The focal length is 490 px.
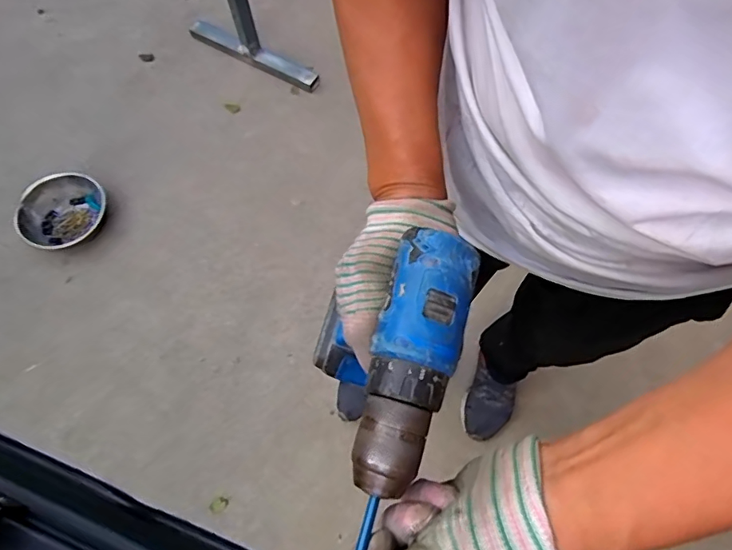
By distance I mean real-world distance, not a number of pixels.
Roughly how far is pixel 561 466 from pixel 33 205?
5.029 feet

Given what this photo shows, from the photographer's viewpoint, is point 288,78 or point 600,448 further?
point 288,78

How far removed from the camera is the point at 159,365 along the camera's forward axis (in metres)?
1.250

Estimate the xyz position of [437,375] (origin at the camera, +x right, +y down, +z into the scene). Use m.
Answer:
(0.041, 0.057, 0.275)

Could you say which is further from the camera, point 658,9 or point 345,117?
point 345,117

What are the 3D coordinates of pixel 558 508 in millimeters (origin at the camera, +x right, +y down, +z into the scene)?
(92, 111, 231)

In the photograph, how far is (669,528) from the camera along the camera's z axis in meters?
0.212

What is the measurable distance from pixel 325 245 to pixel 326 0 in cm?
98.3

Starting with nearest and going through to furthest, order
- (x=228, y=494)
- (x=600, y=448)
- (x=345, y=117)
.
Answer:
(x=600, y=448) → (x=228, y=494) → (x=345, y=117)

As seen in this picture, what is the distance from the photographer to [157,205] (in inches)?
55.93

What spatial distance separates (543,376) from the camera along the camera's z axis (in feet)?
3.940

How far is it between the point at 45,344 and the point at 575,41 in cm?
144.7

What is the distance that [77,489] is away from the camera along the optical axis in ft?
1.094

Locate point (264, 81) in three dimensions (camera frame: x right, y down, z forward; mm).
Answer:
(-334, -640, 1614)

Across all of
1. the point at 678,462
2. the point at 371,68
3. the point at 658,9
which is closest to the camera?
the point at 658,9

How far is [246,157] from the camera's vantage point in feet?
4.927

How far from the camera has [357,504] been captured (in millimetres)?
1109

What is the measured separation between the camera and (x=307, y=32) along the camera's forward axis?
5.486 feet

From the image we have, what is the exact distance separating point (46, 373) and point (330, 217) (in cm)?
83.0

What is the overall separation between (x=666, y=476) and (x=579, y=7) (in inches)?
7.92

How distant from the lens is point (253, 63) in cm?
163.9

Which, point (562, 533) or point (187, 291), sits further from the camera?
point (187, 291)

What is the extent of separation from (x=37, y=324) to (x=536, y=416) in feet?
4.284
